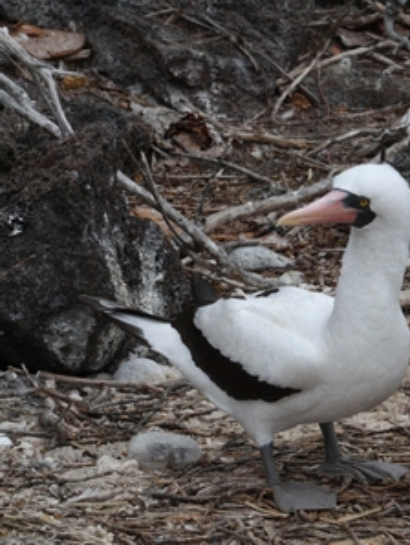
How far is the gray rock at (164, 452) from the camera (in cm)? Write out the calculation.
Opposite edges: (128, 451), (202, 451)
Actual size ≈ 24.2 cm
Size in the image = 202 - 128 = 74 px
Focal length ≈ 2530 px
Distance = focal length * actual size / size in the image = 2530 * 24.2 / 74 = 827.4 cm
